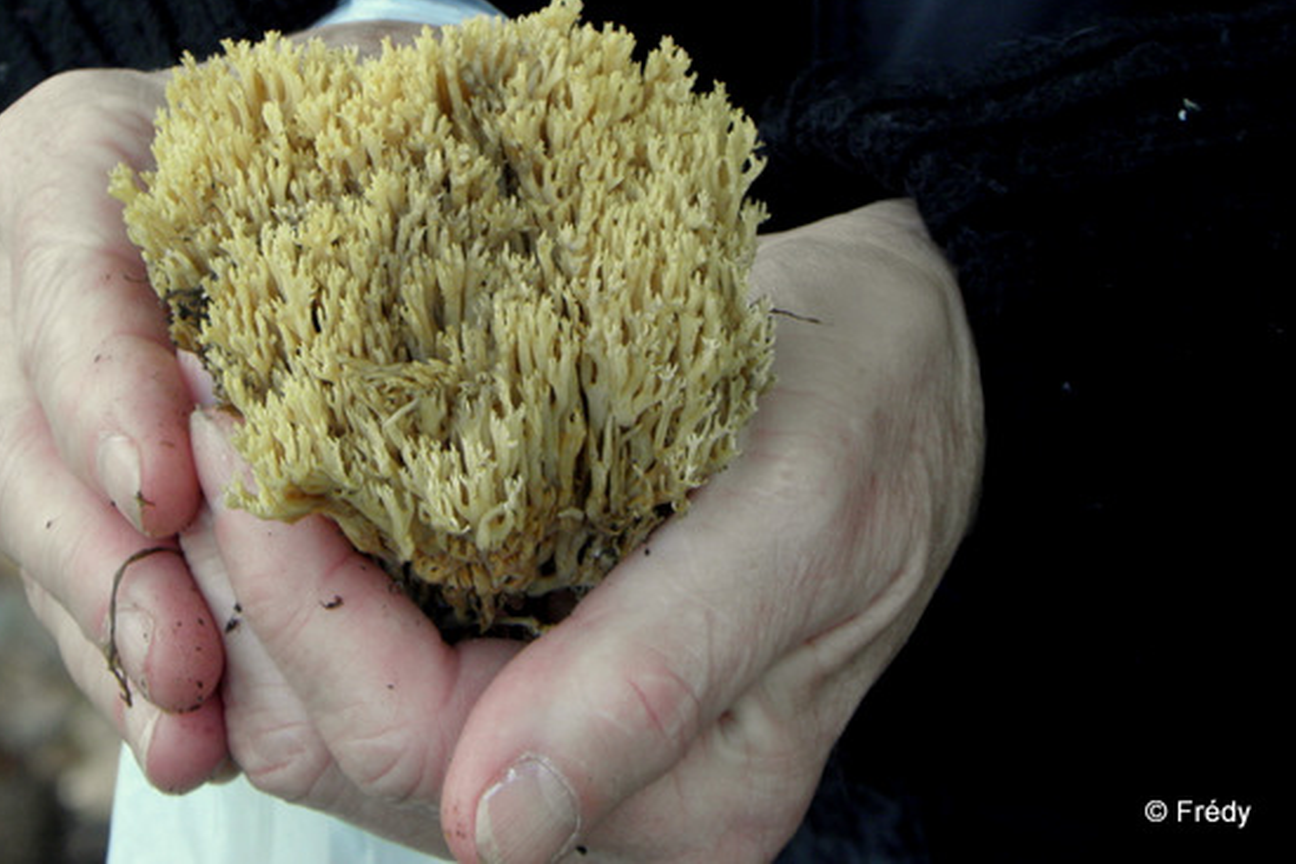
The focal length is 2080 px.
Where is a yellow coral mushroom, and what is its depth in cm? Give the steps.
Location: (463, 290)
Edge pixels: (161, 116), (736, 441)
Apparent span = √((736 − 161)² + (441 − 116)²) = 660 px
Actual span ≈ 10.0 cm
Depth = focal length × actual span ÷ apparent span = 2080 × 10.0 ÷ 660 = 31.5 cm
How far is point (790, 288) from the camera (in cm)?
33.8
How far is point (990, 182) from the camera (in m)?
0.351
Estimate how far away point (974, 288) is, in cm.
34.8
